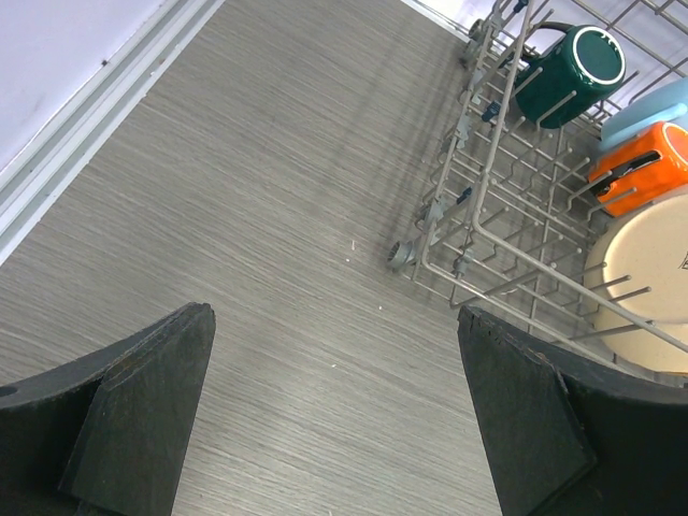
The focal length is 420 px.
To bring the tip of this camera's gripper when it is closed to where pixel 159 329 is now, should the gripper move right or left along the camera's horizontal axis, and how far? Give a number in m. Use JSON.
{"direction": "left", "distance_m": 0.046}

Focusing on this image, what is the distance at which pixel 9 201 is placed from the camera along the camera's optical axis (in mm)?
337

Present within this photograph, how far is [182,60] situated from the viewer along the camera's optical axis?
1.381 ft

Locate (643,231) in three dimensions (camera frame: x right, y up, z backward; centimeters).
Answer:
(29.1, 2.8, -40.7)

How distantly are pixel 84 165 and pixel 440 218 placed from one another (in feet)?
1.012

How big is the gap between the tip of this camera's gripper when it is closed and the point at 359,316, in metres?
0.247

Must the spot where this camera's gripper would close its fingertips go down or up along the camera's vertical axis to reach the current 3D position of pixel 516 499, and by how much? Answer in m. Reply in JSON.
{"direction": "down", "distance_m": 0.039}

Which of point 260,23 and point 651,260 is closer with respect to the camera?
point 651,260

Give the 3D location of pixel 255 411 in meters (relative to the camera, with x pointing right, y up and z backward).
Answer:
(-0.072, -0.121, -0.338)

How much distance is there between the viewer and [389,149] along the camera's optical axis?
469mm

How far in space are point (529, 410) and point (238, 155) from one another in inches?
14.58

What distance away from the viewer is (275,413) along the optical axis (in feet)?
1.124

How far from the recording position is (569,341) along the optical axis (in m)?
0.413

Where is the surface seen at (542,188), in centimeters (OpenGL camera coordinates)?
(24.0, 8.7, -51.1)

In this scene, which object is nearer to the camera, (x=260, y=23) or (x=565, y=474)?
(x=565, y=474)

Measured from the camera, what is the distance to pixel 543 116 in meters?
0.500

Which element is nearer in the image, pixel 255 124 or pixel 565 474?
pixel 565 474

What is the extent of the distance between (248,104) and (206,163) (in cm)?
8.3

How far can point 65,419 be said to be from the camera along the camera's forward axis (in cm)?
6.9

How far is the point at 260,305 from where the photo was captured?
0.367 metres

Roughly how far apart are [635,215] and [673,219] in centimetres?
3.4

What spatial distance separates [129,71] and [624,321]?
53.2 centimetres

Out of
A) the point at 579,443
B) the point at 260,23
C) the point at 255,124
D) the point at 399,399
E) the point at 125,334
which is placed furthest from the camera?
the point at 260,23

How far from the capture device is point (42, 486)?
66 millimetres

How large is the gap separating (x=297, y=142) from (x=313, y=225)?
92mm

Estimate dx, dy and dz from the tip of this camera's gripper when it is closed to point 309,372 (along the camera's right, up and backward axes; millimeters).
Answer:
(-27, -78, -213)

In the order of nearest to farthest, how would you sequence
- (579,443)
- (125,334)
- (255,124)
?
(579,443) → (125,334) → (255,124)
